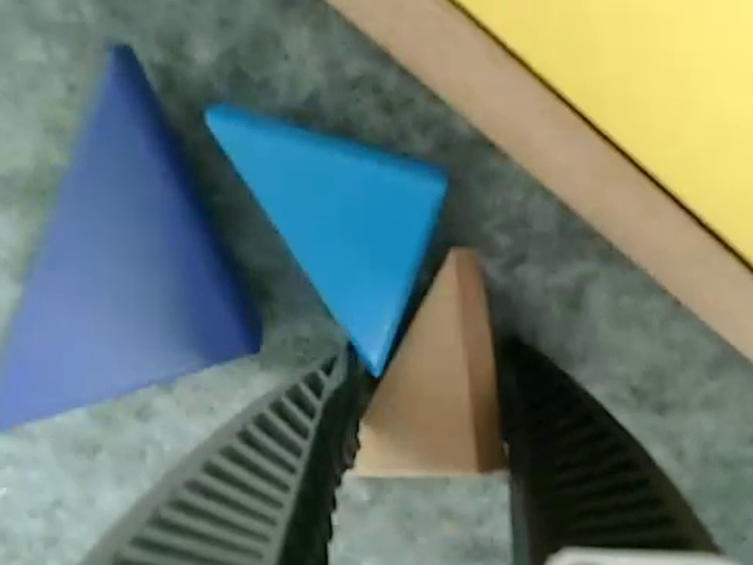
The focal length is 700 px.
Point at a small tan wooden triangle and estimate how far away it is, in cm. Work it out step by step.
Location: (433, 401)
Endpoints: (429, 287), (429, 475)
Apparent size = 475 - 287 = 188 px
Actual size: about 2.9 cm
Depth = focal length * actual size / apparent size = 700 * 2.9 / 188 = 10.8 cm
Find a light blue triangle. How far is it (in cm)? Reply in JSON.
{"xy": [344, 217], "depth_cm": 9.4}
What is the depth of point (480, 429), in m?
0.104
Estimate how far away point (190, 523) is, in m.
0.083
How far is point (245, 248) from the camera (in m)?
0.105
